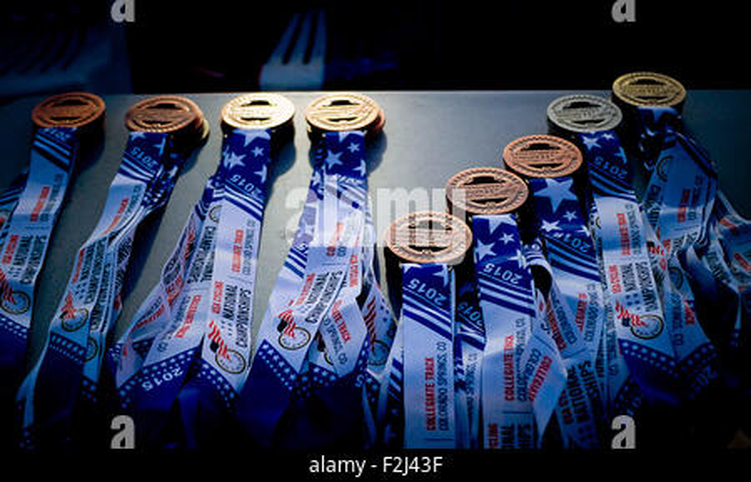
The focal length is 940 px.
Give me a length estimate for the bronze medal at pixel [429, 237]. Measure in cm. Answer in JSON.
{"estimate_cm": 6.2}
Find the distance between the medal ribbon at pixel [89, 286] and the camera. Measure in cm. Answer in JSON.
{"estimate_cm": 66.8}
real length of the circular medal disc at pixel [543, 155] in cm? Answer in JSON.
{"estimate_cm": 6.1}
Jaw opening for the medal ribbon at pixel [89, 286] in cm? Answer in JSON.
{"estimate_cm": 3.4}
